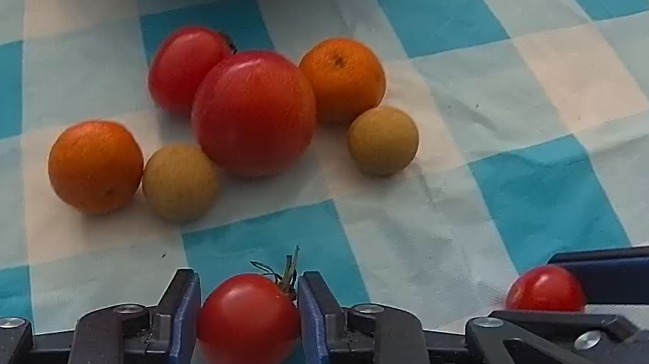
A hand sweeping in sideways from the right side of the frame would come level with which one first, the big tomato near (255, 102) or the smaller tomato near (547, 286)?

the smaller tomato

If the big tomato near (255, 102) and the smaller tomato near (547, 286) were swept leftward together in the camera's view, which of the big tomato near (255, 102) or the smaller tomato near (547, 286) would be at the back, liable to be bumped from behind?

the smaller tomato

